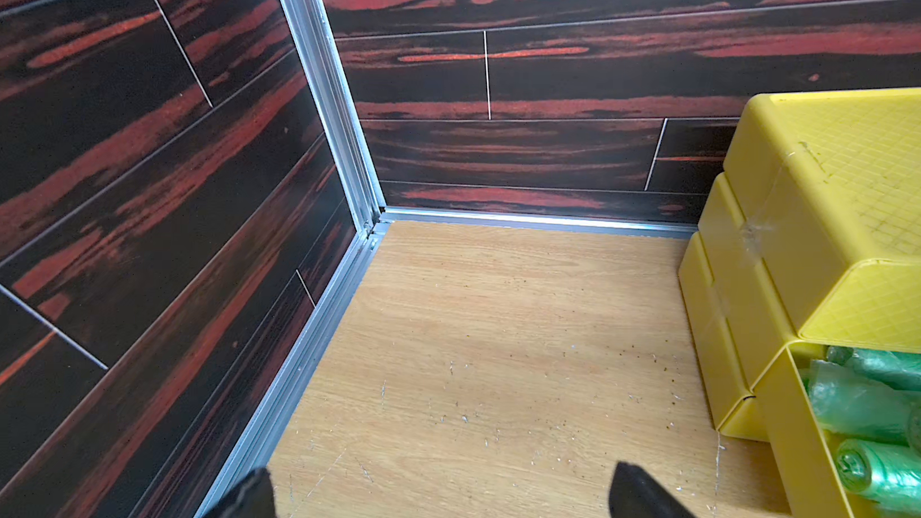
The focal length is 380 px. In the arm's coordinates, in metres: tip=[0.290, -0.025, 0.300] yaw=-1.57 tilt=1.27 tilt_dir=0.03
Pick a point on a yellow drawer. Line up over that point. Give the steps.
Yellow drawer: pixel (847, 164)
Going straight down, the gripper lands: below the image
Offset right in the image ~ 0.281 m
Offset up in the image ~ 0.204 m
Image right, in the arm's axes = (cos(yaw), sin(yaw)) = (cos(-1.57), sin(-1.57)) = (0.001, -1.000)
Image up, in the arm's axes = (-sin(yaw), cos(yaw)) = (1.000, 0.001)
Move = offset right * image right + offset up * image up = 0.281 * (0.001, -1.000) + 0.204 * (1.000, 0.001) = (0.204, -0.281) m
Target = tip + move = (0.290, -0.025) + (0.204, -0.281) = (0.494, -0.306) m
Distance to move = sqrt(0.204**2 + (-0.281)**2) = 0.347 m
Lined up before the move (within 0.02 m)? 0.347 >= 0.02, so no
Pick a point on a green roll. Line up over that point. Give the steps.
Green roll: pixel (885, 473)
Going straight down, the gripper lands: below the image
Offset right in the image ~ 0.265 m
Offset up in the image ~ 0.054 m
Image right, in the arm's axes = (cos(yaw), sin(yaw)) = (cos(-1.57), sin(-1.57)) = (0.001, -1.000)
Image up, in the arm's axes = (-sin(yaw), cos(yaw)) = (1.000, 0.001)
Move = offset right * image right + offset up * image up = 0.265 * (0.001, -1.000) + 0.054 * (1.000, 0.001) = (0.054, -0.265) m
Target = tip + move = (0.290, -0.025) + (0.054, -0.265) = (0.344, -0.290) m
Distance to move = sqrt(0.054**2 + (-0.265)**2) = 0.270 m
Lined up before the move (within 0.02 m)? 0.270 >= 0.02, so no
